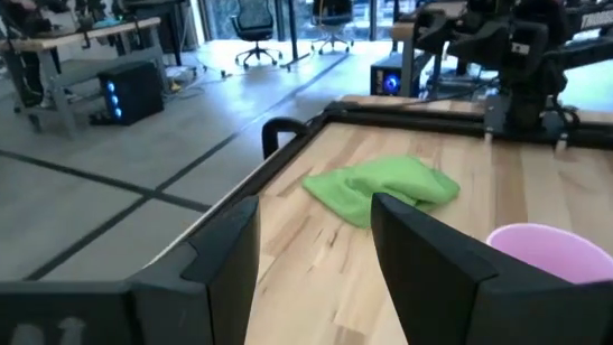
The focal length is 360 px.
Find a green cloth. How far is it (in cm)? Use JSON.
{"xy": [397, 176], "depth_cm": 47.7}
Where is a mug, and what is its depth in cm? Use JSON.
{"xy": [549, 248], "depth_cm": 30.4}
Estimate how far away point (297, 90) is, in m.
3.817
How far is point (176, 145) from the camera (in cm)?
285.2
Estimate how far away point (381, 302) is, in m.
0.362
